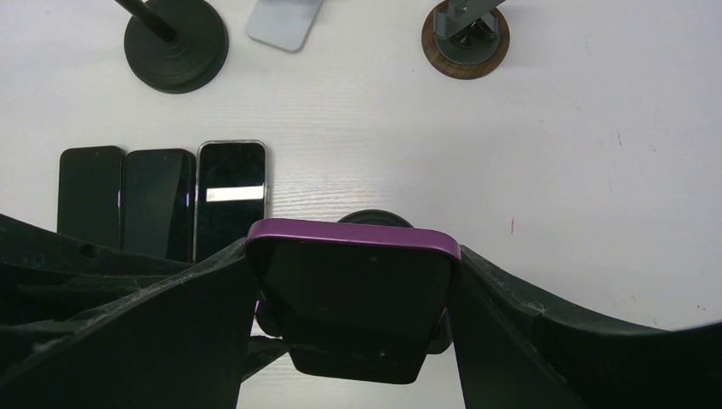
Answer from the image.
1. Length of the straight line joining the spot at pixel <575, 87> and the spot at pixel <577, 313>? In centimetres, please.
About 38.9 cm apart.
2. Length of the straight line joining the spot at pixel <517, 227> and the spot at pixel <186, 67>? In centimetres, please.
About 38.6 cm apart.
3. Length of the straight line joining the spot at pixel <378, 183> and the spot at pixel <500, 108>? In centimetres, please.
About 15.3 cm apart.
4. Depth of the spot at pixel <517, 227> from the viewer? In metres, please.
0.375 m, roughly.
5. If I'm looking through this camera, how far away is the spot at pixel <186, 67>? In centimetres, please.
Approximately 39.0 cm.
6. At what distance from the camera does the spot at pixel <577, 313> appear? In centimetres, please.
Depth: 7.9 cm.
